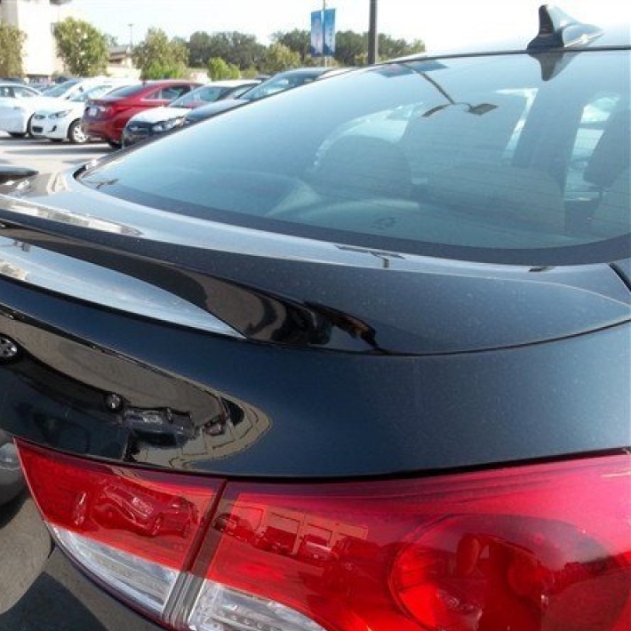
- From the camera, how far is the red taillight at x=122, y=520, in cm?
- That's 166.1 cm.
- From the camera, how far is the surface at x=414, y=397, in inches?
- Roughly 64.2 in from the viewpoint.
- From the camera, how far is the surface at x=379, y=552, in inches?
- About 63.9 in.
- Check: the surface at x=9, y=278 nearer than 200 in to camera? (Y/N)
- Y
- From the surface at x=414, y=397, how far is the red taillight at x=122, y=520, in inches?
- Estimated: 15.7 in.
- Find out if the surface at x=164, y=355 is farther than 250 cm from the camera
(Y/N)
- N
